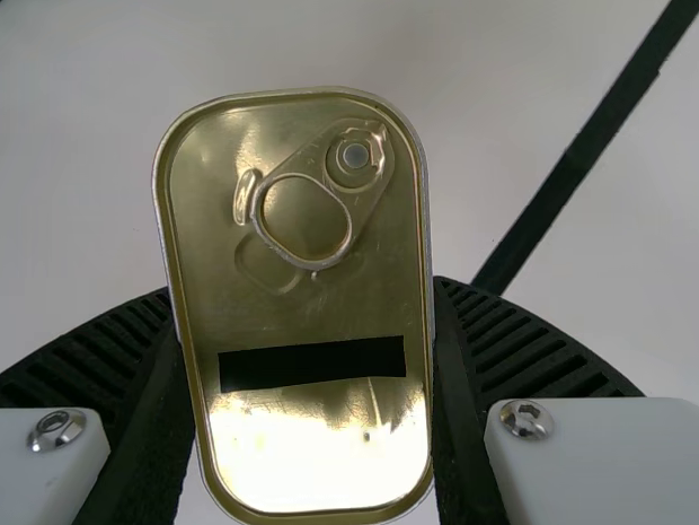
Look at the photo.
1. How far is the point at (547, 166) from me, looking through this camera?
250 mm.
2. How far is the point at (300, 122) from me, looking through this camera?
88 mm.
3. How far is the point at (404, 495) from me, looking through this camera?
98 mm.
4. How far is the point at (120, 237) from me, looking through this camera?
237 mm.
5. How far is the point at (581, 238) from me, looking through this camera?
256 mm.
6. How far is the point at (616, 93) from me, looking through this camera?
249 mm.
